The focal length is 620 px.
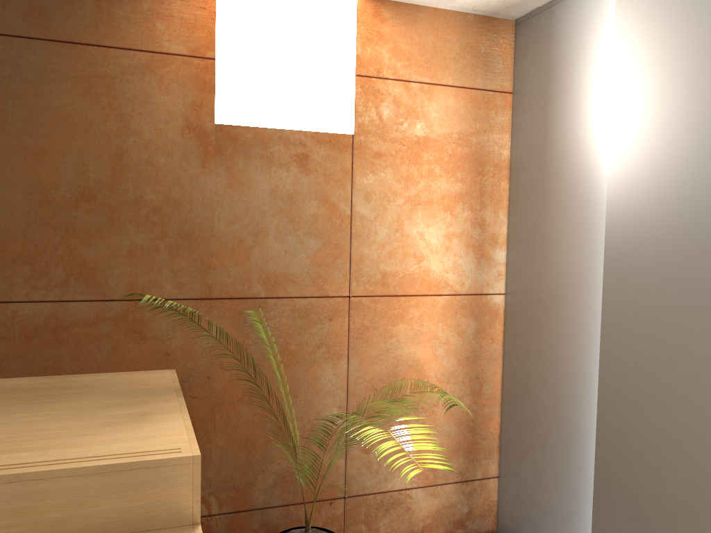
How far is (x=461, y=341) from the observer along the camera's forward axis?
295 cm

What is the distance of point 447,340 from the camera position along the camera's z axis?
2.93 meters

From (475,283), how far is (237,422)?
1276 millimetres

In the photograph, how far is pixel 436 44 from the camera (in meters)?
2.81

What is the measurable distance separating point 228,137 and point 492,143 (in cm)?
125

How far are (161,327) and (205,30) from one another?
3.96 feet

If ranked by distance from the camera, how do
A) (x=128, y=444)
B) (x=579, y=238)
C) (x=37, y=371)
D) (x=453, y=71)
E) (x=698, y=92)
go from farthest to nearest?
(x=453, y=71), (x=579, y=238), (x=37, y=371), (x=698, y=92), (x=128, y=444)

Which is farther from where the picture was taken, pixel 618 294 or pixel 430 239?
pixel 430 239

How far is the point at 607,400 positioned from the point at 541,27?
64.7 inches

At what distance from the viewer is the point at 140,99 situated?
2.40 meters

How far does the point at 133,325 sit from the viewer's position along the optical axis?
2.44 metres

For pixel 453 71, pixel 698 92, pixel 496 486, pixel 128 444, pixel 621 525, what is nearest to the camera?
pixel 128 444

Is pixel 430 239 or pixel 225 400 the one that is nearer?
pixel 225 400

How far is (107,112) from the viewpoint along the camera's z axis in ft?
7.74

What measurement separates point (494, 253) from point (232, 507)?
1.65 m

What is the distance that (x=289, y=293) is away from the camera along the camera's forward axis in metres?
2.65

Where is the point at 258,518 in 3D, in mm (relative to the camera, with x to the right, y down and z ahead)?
(-419, 1088, 2662)

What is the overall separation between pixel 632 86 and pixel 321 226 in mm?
1310

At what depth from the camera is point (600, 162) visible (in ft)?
7.87

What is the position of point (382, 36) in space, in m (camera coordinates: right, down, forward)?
(0.12, -1.02, 2.72)

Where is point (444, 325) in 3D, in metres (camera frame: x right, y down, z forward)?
(0.42, 0.28, 2.91)

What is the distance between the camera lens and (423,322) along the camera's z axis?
113 inches

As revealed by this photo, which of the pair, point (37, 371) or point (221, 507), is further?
point (221, 507)
